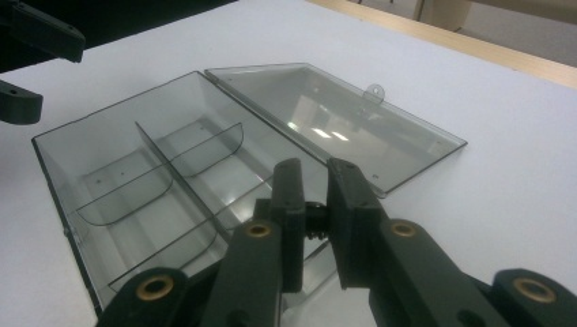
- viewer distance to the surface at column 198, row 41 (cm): 39
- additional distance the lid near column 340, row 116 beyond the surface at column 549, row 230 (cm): 9
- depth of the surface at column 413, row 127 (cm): 25
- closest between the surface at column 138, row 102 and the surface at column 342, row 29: surface at column 138, row 102
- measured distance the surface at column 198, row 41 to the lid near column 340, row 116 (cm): 24
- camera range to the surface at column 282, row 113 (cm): 27
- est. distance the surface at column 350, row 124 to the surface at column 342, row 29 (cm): 20
